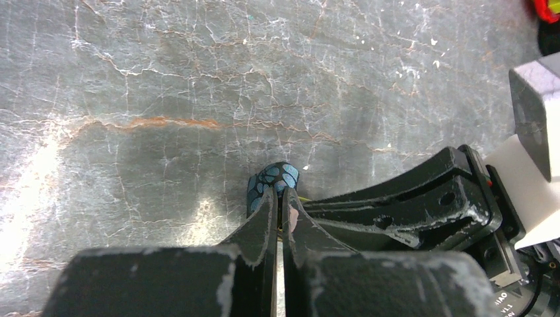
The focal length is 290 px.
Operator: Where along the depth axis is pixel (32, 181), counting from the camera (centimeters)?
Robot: 14.4 centimeters
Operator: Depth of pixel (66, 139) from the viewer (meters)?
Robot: 0.151 meters
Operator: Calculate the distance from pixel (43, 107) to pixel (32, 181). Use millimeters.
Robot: 38 millimeters
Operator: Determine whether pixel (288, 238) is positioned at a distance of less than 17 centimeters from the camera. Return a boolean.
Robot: true
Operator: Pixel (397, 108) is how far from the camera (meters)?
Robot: 0.295 meters
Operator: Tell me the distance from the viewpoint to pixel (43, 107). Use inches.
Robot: 5.7 inches
